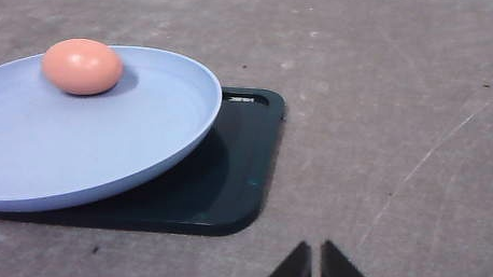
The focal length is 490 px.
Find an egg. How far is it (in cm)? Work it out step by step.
Pixel: (81, 65)
Opposite edges: (81, 39), (81, 94)
Size in the image = 94 - 39 = 55 px
Actual size ~ 4.2 cm
Distance = focal length * actual size / size in the image = 490 * 4.2 / 55 = 37.4 cm
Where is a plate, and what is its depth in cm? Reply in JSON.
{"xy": [42, 148], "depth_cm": 33.2}
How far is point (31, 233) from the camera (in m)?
0.279
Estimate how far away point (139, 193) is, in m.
0.302
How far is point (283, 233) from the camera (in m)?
0.286
